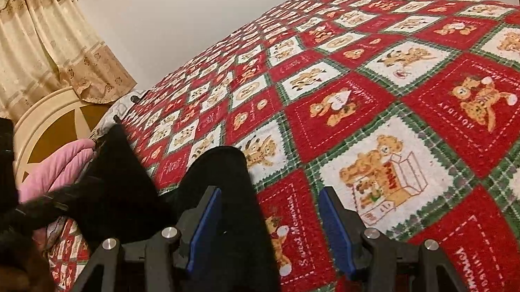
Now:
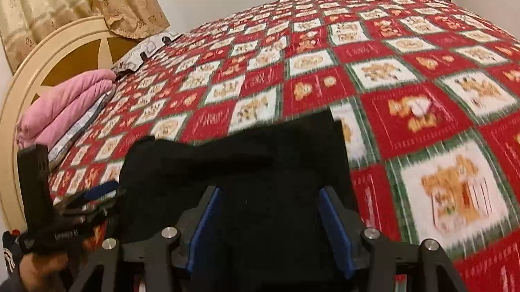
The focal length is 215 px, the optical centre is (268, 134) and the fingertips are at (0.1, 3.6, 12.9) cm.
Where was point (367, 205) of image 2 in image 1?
[291, 212]
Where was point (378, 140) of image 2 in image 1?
[298, 146]
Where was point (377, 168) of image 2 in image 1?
[297, 174]
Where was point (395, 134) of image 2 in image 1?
[314, 134]
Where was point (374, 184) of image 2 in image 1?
[295, 190]
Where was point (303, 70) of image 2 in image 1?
[242, 100]
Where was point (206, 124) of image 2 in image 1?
[168, 172]
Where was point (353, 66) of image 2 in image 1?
[283, 82]
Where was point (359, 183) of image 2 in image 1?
[282, 192]
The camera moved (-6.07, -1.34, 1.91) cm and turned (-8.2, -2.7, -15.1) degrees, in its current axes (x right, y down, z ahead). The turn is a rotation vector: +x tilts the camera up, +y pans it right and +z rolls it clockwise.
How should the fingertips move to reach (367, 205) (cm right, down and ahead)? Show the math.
Match in image 1: (291, 212)
Lens distortion: too large to triangulate
Estimated depth ≈ 13.8 cm
Right of the camera ≈ 7.2 cm
Down from the camera ≈ 5.1 cm
Offset = (right, down, depth) − fingertips = (7.2, 5.1, 13.8) − (0.1, 3.6, 12.9) = (7.1, 1.5, 0.9) cm
Would the fingertips close on that exact spot? no
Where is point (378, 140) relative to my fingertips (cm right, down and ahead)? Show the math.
Match in image 1: (298, 146)
Lens distortion: too large to triangulate
Estimated depth ≈ 17.2 cm
Right of the camera ≈ 9.7 cm
Down from the camera ≈ 0.5 cm
Offset = (right, down, depth) − fingertips = (9.7, 0.5, 17.2) − (0.1, 3.6, 12.9) = (9.6, -3.1, 4.3) cm
Would the fingertips close on that exact spot? no
